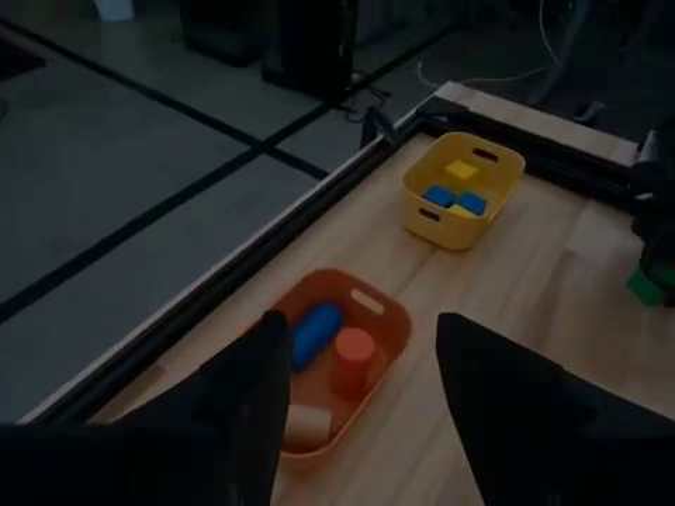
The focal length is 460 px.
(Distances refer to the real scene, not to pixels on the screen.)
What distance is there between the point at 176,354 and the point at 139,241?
4.751ft

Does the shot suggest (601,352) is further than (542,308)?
No

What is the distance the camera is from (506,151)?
553 mm

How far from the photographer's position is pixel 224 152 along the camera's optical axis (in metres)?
2.14

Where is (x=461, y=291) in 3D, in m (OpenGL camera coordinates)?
(0.127, -0.040, -0.468)

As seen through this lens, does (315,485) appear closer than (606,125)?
Yes

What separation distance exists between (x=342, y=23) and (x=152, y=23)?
1712mm

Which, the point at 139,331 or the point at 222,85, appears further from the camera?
the point at 222,85

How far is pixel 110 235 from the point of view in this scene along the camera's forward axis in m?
1.72

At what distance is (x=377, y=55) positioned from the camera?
9.857ft

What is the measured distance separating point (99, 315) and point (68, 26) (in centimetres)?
266.0

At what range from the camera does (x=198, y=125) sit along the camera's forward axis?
229.7 cm

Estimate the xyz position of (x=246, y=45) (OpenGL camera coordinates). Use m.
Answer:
(-0.542, 1.236, -2.706)

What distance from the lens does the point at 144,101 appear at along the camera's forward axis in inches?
95.81

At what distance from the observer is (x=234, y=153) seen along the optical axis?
84.43 inches

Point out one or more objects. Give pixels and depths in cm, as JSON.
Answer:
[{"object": "yellow bin", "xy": [460, 189], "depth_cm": 56.2}, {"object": "green block", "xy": [646, 287], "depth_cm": 46.9}, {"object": "red cylinder", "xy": [355, 361], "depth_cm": 33.5}, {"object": "blue bar", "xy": [315, 335], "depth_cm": 38.5}]

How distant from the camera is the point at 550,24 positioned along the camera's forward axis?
3083 millimetres

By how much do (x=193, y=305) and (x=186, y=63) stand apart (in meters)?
2.77
